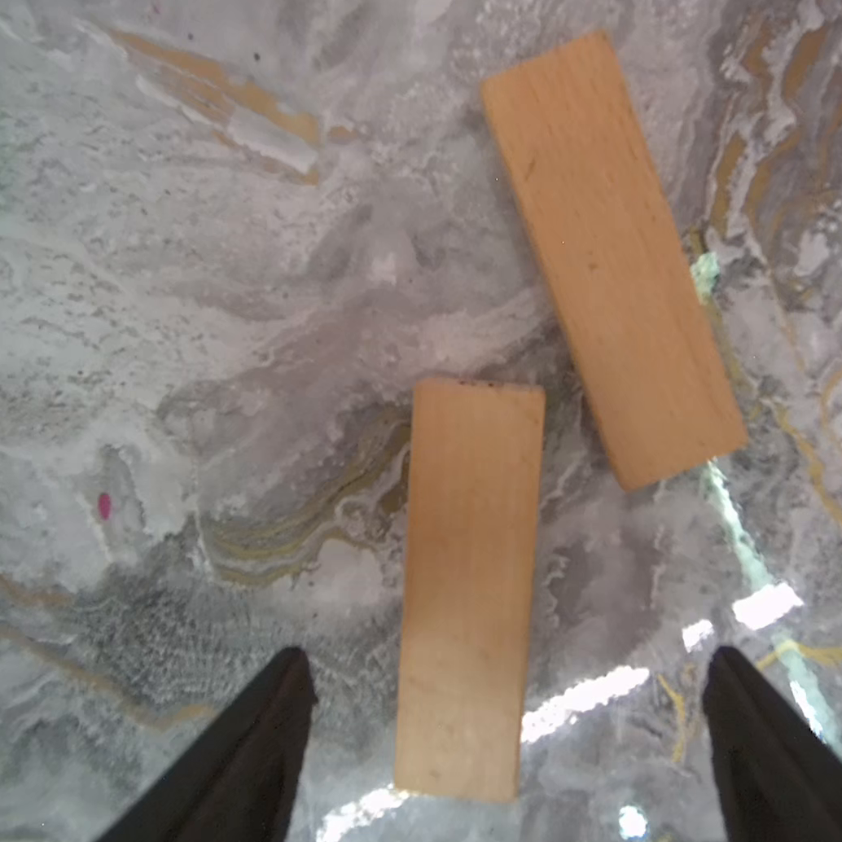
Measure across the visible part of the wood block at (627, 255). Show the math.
Actual size: about 2.4 cm
Edges: (547, 284), (677, 238)
Apparent size = sqrt((677 - 547)^2 + (284 - 238)^2) = 138 px
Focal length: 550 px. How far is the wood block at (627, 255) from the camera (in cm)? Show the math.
Distance = focal length * actual size / apparent size = 550 * 2.4 / 138 = 9.6 cm
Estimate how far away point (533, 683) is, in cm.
11.9
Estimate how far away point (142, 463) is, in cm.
11.9
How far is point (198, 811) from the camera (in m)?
0.064
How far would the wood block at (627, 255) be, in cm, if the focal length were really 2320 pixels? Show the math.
Distance = focal length * actual size / apparent size = 2320 * 2.4 / 138 = 40.3 cm
